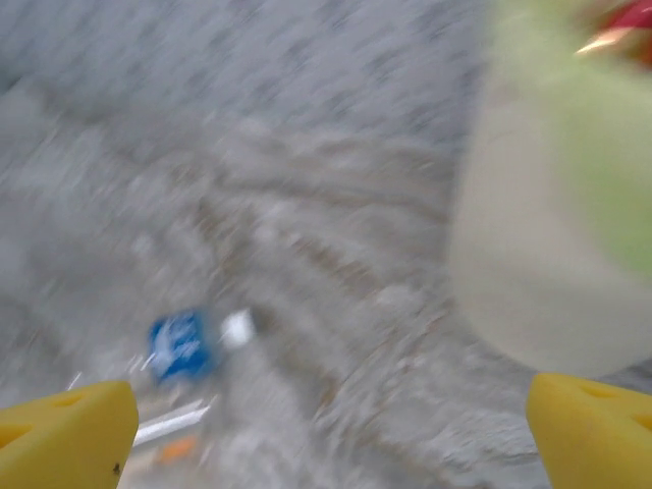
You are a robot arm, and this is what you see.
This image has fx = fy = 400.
* **the bin seen at (x=540, y=234) horizontal side vs hand:** right
* **range to the blue-labelled bottle seen at (x=181, y=344):** 352 millimeters
* **the blue-labelled bottle seen at (x=181, y=344) side-to-side offset:** left by 129 millimeters
